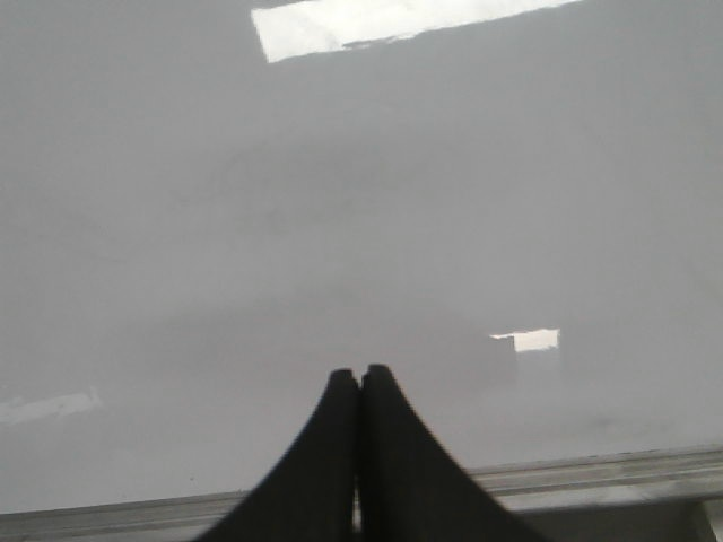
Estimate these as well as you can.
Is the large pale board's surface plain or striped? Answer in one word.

Plain

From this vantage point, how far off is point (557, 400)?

239 mm.

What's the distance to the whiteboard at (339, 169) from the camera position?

240 mm.

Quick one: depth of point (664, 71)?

228 mm.

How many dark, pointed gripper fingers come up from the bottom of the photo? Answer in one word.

Two

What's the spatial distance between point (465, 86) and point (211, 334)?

154 mm.

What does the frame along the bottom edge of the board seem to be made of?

It seems to be made of metal.

